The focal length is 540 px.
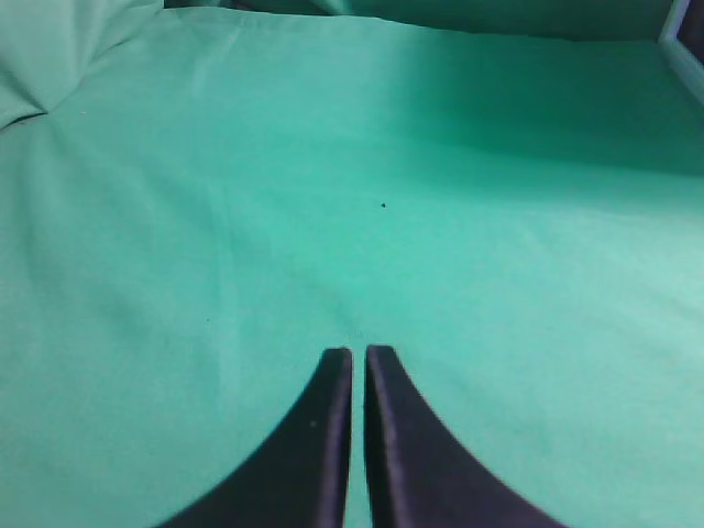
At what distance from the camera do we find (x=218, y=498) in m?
0.07

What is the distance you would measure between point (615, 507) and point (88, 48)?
54.5 cm

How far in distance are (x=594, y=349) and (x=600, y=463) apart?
0.218 feet

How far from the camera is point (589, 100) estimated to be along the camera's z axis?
0.52 meters

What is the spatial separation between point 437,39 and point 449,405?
499 millimetres

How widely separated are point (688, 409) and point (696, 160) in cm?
25.9

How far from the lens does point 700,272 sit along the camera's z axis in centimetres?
33.6

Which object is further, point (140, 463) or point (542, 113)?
point (542, 113)

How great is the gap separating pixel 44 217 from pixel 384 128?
0.878 feet

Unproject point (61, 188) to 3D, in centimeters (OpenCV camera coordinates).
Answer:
(-20.4, -4.0, 38.3)

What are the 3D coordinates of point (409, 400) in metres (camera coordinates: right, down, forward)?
(0.010, 0.027, 0.093)

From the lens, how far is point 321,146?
17.31 inches

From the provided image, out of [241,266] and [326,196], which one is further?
[326,196]

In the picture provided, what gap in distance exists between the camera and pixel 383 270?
330mm

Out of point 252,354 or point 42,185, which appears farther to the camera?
point 42,185

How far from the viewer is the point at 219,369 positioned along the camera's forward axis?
0.892 ft

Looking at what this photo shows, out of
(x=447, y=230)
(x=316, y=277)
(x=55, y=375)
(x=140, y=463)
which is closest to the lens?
(x=140, y=463)

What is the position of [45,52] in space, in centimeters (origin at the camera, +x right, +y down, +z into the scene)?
(-25.5, -16.1, 45.5)

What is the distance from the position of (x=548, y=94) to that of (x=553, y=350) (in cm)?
33.0

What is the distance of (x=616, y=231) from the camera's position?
365 mm

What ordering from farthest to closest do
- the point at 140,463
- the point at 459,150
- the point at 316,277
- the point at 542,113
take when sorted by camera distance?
the point at 542,113 > the point at 459,150 > the point at 316,277 > the point at 140,463

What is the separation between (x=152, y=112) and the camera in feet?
1.55

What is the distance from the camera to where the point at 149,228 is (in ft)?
1.16
